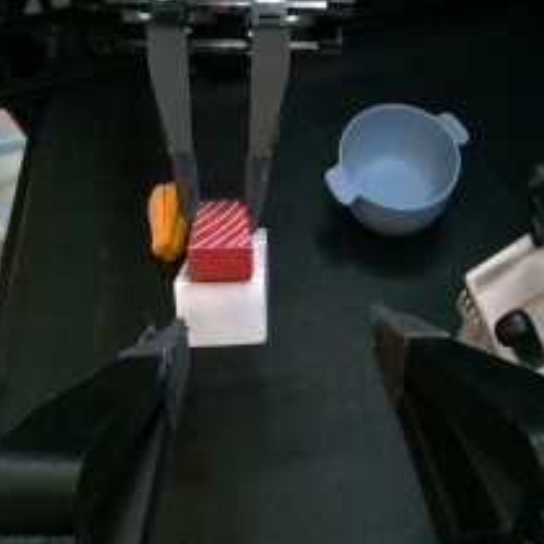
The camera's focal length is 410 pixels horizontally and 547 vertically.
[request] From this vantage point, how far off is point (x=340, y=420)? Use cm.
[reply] ~34.3 centimetres
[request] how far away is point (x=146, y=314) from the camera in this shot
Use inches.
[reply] ~16.3 inches
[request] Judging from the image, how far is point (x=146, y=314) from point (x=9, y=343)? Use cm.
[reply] ~14.4 centimetres
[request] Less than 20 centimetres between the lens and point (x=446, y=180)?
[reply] No
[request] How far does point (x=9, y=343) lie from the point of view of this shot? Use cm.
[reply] ~40.7 centimetres
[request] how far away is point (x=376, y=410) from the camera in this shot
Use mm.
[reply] ~345 millimetres
